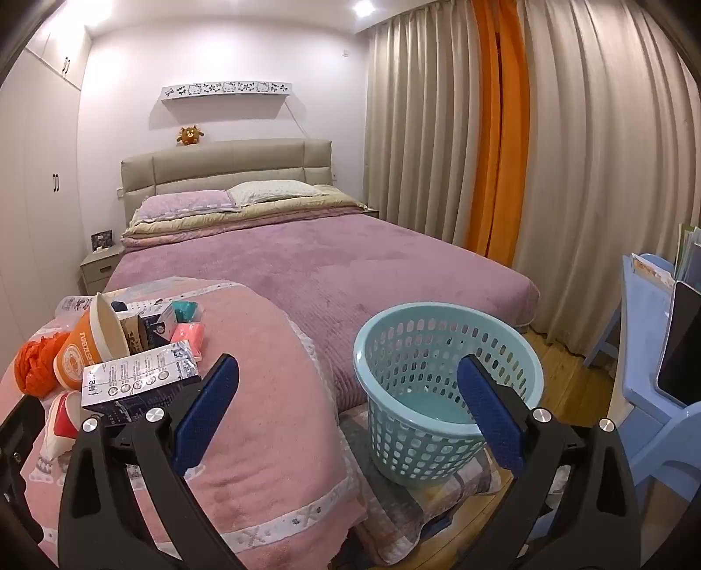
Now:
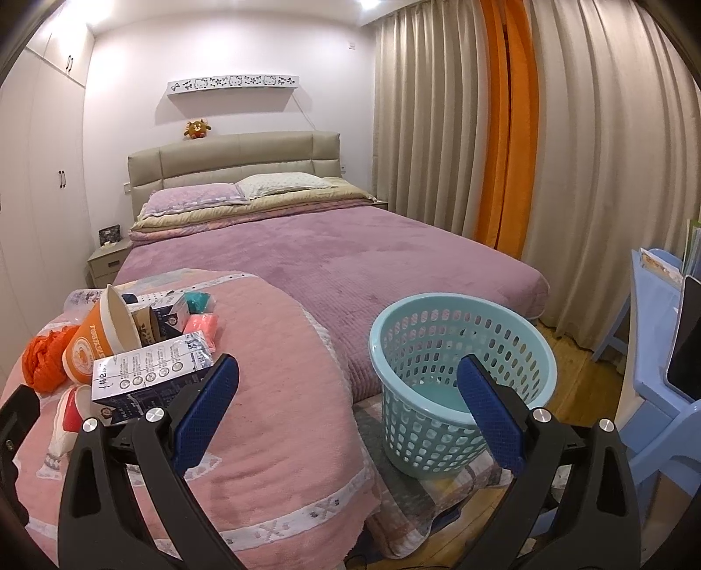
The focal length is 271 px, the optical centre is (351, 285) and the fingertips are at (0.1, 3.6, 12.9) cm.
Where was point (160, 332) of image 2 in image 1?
[147, 341]
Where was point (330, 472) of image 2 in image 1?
[311, 482]
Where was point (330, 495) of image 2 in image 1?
[311, 503]
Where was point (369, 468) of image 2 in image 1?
[353, 477]
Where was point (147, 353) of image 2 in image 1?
[135, 361]
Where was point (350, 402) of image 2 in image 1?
[334, 412]
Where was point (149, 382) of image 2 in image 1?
[136, 390]
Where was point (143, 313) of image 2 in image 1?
[131, 322]
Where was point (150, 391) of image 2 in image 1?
[138, 399]
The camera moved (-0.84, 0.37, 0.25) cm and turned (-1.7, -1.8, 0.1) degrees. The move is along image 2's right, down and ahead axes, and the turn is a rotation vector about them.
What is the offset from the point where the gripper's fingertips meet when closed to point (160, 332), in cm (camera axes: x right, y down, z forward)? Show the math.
Match in image 1: (147, 341)
Lens distortion: too large to triangulate
Depth by eye ≈ 25.0 cm
Right of the camera ≈ -21.9 cm
Down from the camera ≈ 5.4 cm
From the fingertips = (right, down, depth) - fingertips = (-21.9, 5.4, 25.0) - (0.1, 3.6, 12.9) = (-22.0, 1.8, 12.1) cm
Between the fingers? no
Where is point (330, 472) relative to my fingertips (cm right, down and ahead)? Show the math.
Match in image 1: (311, 482)
Lens distortion: too large to triangulate
Depth by eye ≈ 17.3 cm
Right of the camera ≈ -1.7 cm
Down from the camera ≈ 14.5 cm
From the fingertips = (right, down, depth) - fingertips = (-1.7, 14.5, 17.3) - (0.1, 3.6, 12.9) = (-1.8, 10.9, 4.4) cm
Between the fingers? no
